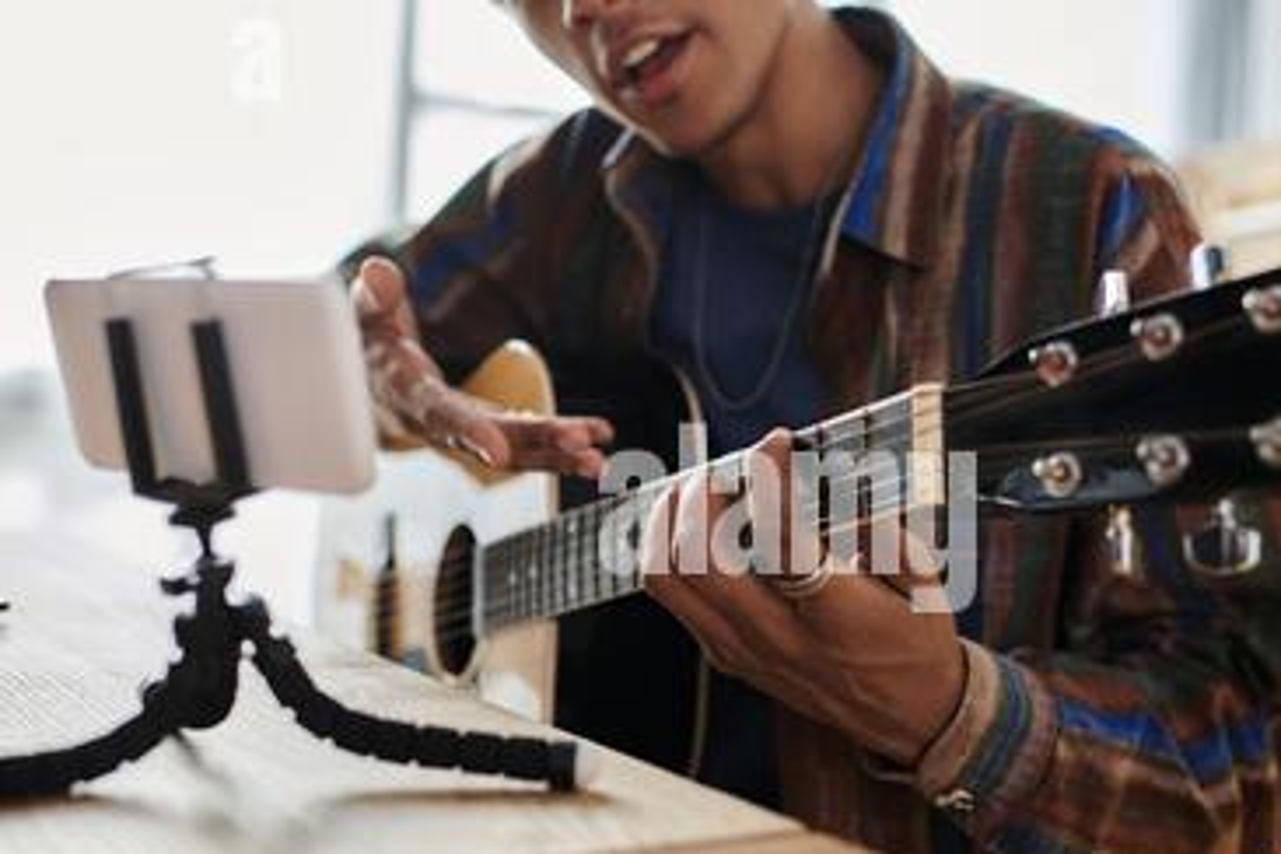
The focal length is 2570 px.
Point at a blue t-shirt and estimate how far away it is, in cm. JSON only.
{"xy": [736, 383], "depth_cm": 149.1}
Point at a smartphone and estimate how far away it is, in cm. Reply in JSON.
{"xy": [264, 372], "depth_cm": 101.2}
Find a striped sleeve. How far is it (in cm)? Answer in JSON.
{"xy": [1160, 670], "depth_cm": 131.0}
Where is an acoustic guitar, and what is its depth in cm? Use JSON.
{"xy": [1023, 432], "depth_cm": 109.6}
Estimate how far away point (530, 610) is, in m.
1.469
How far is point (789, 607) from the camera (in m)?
1.205
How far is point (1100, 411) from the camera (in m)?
1.061
